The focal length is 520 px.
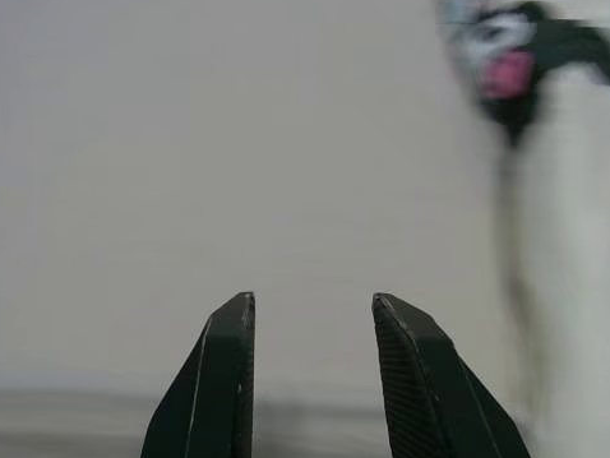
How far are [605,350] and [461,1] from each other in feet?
1.09

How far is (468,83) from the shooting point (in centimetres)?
43.1

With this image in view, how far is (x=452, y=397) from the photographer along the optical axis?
7.7 cm

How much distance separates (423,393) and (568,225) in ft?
0.96

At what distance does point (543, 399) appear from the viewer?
28.9 cm

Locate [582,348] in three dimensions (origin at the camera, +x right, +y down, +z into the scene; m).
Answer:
(0.151, 0.066, 0.295)

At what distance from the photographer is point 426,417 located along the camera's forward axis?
7.8cm

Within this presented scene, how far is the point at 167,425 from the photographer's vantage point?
7.2 cm

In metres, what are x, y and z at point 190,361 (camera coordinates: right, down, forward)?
(-0.018, 0.021, 0.081)

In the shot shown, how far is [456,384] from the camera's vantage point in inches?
3.12

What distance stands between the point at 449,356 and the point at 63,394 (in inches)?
10.33

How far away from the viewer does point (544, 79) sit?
400 millimetres

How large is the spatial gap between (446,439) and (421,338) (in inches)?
0.74

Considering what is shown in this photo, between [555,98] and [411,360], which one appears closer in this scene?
[411,360]

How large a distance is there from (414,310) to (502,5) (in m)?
0.45

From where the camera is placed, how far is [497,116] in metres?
0.41

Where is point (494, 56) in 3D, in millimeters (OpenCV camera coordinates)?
(151, -138, 435)

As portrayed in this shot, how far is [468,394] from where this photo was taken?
7.8 centimetres
